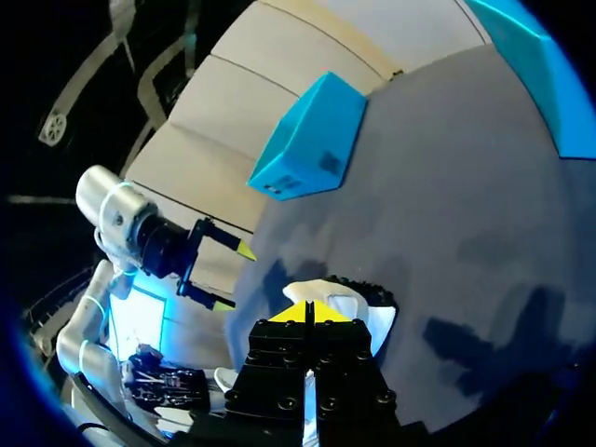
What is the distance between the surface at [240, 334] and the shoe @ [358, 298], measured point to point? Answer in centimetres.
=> 59.1
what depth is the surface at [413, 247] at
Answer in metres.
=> 0.218
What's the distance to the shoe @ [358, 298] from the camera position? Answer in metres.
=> 0.188
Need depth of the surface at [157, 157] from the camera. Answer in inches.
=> 48.7
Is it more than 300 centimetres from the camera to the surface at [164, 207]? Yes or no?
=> No.
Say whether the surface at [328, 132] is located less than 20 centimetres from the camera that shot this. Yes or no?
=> No.
